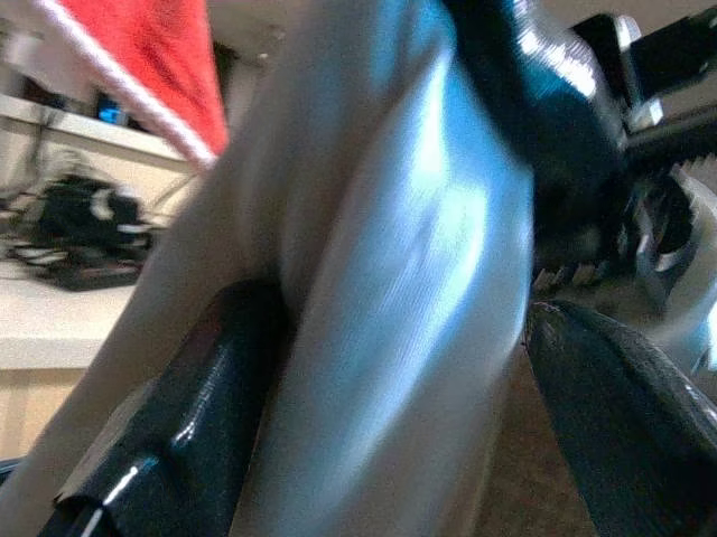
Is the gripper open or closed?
The gripper looks open, with its two dark fingers apart on either side of the pale fabric.
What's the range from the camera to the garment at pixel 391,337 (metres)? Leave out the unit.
0.077
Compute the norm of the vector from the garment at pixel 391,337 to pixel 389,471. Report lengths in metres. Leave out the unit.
0.023
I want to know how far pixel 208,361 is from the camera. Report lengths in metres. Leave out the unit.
0.068
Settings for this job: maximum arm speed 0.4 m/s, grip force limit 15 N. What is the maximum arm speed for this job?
The maximum arm speed is 0.4 m/s.
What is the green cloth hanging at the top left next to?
That cloth is red, not green; it's beside the pale fabric.
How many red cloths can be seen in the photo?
There is one red cloth.
